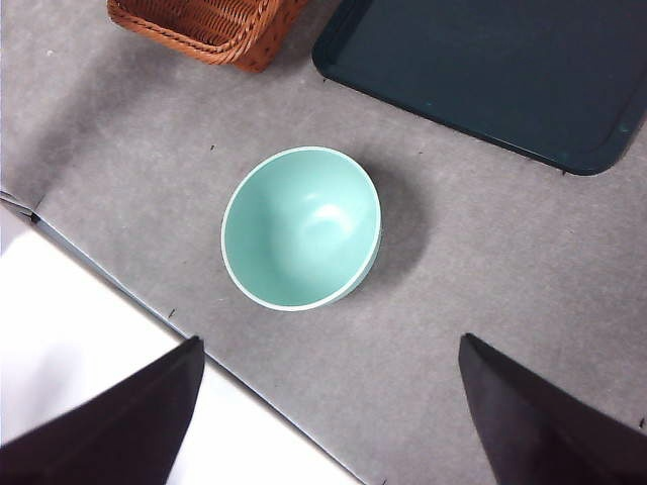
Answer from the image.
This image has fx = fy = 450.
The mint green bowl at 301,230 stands 5.0 cm high.
